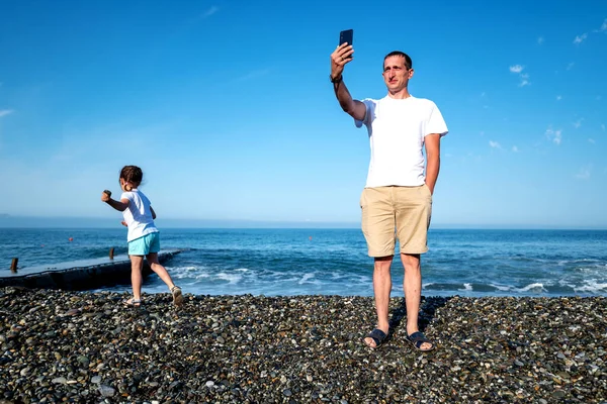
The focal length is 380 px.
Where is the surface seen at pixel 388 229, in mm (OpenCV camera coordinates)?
(986, 321, 4359)

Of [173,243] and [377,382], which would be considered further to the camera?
[173,243]

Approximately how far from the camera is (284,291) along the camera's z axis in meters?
13.1

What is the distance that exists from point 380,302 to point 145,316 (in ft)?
10.9

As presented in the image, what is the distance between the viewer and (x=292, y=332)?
495cm

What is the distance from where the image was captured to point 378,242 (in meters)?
4.32

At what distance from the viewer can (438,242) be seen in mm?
57125

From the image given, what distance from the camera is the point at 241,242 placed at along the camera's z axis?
61875 mm

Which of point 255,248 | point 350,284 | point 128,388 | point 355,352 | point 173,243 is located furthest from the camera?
point 173,243

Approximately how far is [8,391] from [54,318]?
2028mm

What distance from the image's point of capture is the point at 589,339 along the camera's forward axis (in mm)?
4547

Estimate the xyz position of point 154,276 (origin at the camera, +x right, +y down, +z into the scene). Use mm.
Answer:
(-7779, 3876, 19703)

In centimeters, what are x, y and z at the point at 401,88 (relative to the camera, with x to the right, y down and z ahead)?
(112, -131, 436)

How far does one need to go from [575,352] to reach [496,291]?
31.0 ft

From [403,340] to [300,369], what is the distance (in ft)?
4.55

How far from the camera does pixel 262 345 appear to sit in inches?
178

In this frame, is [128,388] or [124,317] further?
[124,317]

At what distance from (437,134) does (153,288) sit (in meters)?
12.8

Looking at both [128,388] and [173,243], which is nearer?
[128,388]

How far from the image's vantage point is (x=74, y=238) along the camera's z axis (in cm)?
6562

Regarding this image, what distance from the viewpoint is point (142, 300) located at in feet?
21.1

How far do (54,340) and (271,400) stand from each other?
115 inches

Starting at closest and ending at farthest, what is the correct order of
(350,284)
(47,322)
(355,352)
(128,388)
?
(128,388) → (355,352) → (47,322) → (350,284)
